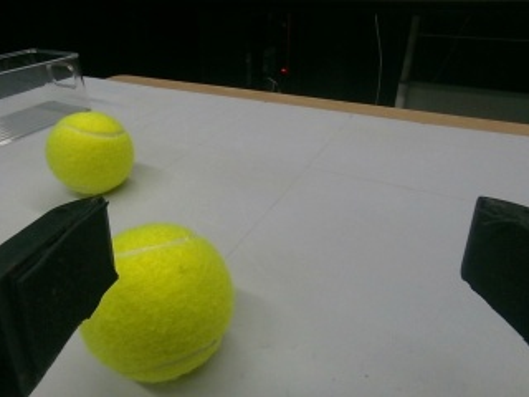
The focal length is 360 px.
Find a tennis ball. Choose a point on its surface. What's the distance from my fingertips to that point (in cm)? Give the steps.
Where the fingertips would meet: pixel (285, 226), depth ≈ 11.2 cm
Tennis ball: pixel (88, 144), depth ≈ 26.4 cm
Forward = object depth - fingertip depth = 26.4 - 11.2 = 15.2 cm
Right of the fingertips ≈ -13.3 cm
Down from the fingertips ≈ -4.9 cm
Total distance = √(forward² + right² + down²) = √(15.2² + (-13.3)² + (-4.9)²) = 20.8 cm
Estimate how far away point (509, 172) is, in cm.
30.8
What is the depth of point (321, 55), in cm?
171.8
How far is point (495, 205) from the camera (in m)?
0.08
